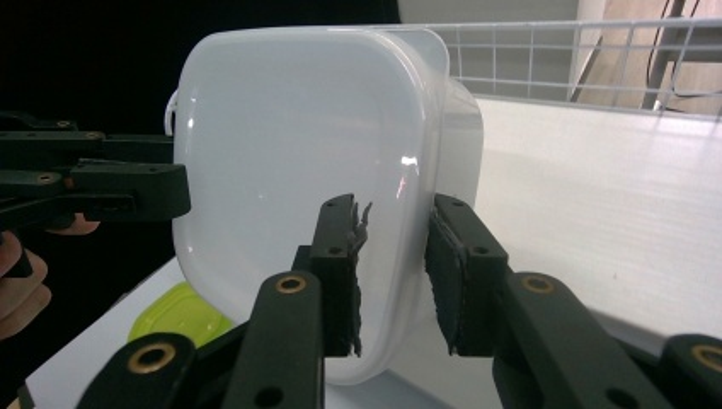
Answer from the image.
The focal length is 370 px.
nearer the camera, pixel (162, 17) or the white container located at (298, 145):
white container located at (298, 145)
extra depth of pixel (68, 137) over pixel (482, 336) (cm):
9.3
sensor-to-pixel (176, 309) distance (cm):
38.3
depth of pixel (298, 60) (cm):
14.1
